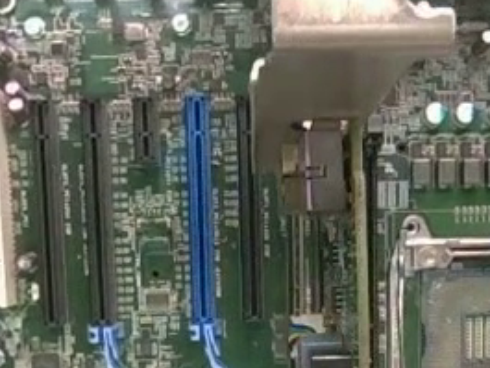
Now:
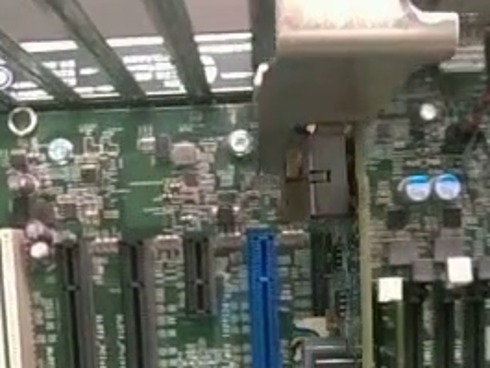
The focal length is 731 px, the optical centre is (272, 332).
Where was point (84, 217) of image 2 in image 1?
[53, 83]
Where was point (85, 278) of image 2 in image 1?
[54, 133]
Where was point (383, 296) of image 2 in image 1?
hidden
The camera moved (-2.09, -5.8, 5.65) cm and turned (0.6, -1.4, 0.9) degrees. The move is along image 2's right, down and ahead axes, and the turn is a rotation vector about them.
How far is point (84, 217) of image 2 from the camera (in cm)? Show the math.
Match in image 1: (53, 83)
Lens distortion: small
Corrected for the turn = (53, 83) rotated by (-0.6, 1.4, -0.9) degrees = (69, 97)
Disparity in y = 97 - 217 = -120 px
Pixels from centre = 97 - 332 = -235 px
Depth = (focal length · move down - pixels from centre · move ahead) / disparity = (731 · (-5.8) - (-235) · 5.65) / (-120) = (-4239.8 - (-1327.75)) / (-120) = -2912.05 / (-120) = 24.3 cm
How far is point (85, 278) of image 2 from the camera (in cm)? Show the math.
Match in image 1: (54, 133)
Lens distortion: small
Corrected for the turn = (54, 133) rotated by (-0.6, 1.4, -0.9) degrees = (71, 146)
Disparity in y = 146 - 278 = -132 px
Pixels from centre = 146 - 332 = -186 px
Depth = (focal length · move down - pixels from centre · move ahead) / disparity = (731 · (-5.8) - (-186) · 5.65) / (-132) = (-4239.8 - (-1050.9)) / (-132) = -3188.9 / (-132) = 24.2 cm
